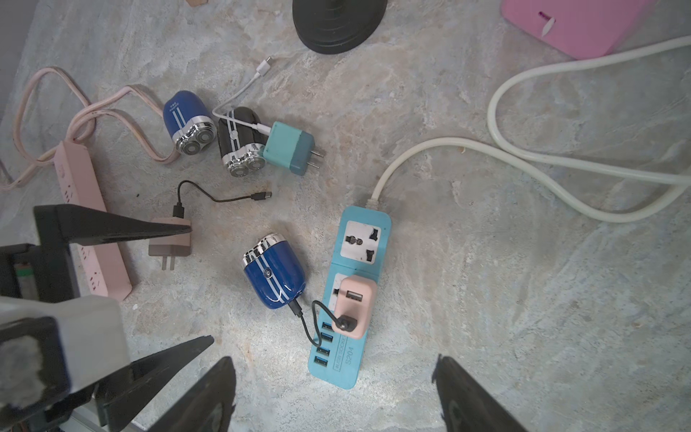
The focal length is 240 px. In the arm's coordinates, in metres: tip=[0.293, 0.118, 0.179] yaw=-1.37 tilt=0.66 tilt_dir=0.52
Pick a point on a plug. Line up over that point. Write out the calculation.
Plug: at (358, 288)
Where the gripper would land: (365, 321)
Error right in the image ≈ -0.006 m
Error up in the image ≈ 0.023 m
Image right, in the arm's axes = (cos(yaw), sin(yaw)) = (cos(-1.37), sin(-1.37)) = (0.199, -0.980)
Image up, in the arm's axes = (-sin(yaw), cos(yaw)) = (0.980, 0.199)
Move = error right · image right + error up · image up = -0.006 · (0.199, -0.980) + 0.023 · (0.980, 0.199) = (0.021, 0.010) m
Goal = tip + move = (0.293, 0.118) + (0.021, 0.010) = (0.314, 0.128) m
Length of the move = √(0.021² + 0.010²) = 0.023 m
Lined up already (within 0.02 m)? 0.023 ≥ 0.02, so no
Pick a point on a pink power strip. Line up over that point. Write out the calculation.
Pink power strip: at (102, 258)
Where the gripper would land: (365, 321)
Error right in the image ≈ -0.340 m
Error up in the image ≈ 0.048 m
Image right, in the arm's axes = (cos(yaw), sin(yaw)) = (cos(-1.37), sin(-1.37)) = (0.199, -0.980)
Image up, in the arm's axes = (-sin(yaw), cos(yaw)) = (0.980, 0.199)
Move = error right · image right + error up · image up = -0.340 · (0.199, -0.980) + 0.048 · (0.980, 0.199) = (-0.021, 0.343) m
Goal = tip + move = (0.293, 0.118) + (-0.021, 0.343) = (0.272, 0.461) m
Length of the move = √((-0.021)² + 0.343²) = 0.344 m
Lined up already (within 0.02 m)? 0.344 ≥ 0.02, so no
